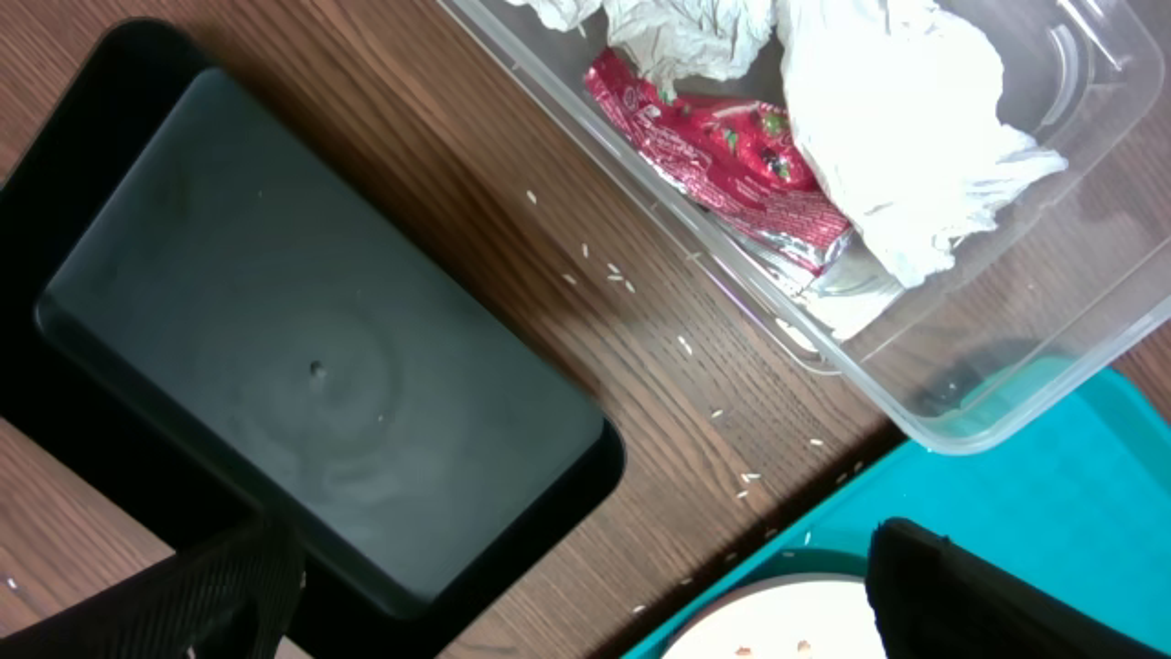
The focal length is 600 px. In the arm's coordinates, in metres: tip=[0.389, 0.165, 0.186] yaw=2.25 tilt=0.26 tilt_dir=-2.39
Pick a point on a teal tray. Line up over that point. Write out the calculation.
Teal tray: pixel (1051, 504)
Spot straight below the gripper: (593, 324)
Gap right in the picture ≈ 0.227 m
Gap up in the picture ≈ -0.087 m
Picture right, in the arm's axes = (cos(yaw), sin(yaw)) = (cos(2.25), sin(2.25)) = (-0.628, 0.778)
Picture up, in the arm's axes = (-sin(yaw), cos(yaw)) = (-0.778, -0.628)
Move = gap right × picture right + gap up × picture up = 0.227 × (-0.628, 0.778) + (-0.087) × (-0.778, -0.628) = (-0.075, 0.231) m
Target = tip + move = (0.389, 0.165) + (-0.075, 0.231) = (0.314, 0.396) m
Length of the move = √((-0.075)² + 0.231²) = 0.243 m
Lined up before the move (within 0.02 m)? 0.243 ≥ 0.02, so no
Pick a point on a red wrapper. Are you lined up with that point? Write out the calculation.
Red wrapper: pixel (714, 143)
Spot straight below the gripper: (593, 324)
Gap right in the picture ≈ 0.047 m
Gap up in the picture ≈ 0.079 m
Picture right, in the arm's axes = (cos(yaw), sin(yaw)) = (cos(2.25), sin(2.25)) = (-0.628, 0.778)
Picture up, in the arm's axes = (-sin(yaw), cos(yaw)) = (-0.778, -0.628)
Move = gap right × picture right + gap up × picture up = 0.047 × (-0.628, 0.778) + 0.079 × (-0.778, -0.628) = (-0.091, -0.013) m
Target = tip + move = (0.389, 0.165) + (-0.091, -0.013) = (0.298, 0.152) m
Length of the move = √((-0.091)² + (-0.013)²) = 0.092 m
Lined up (within 0.02 m)? 0.092 ≥ 0.02, so no
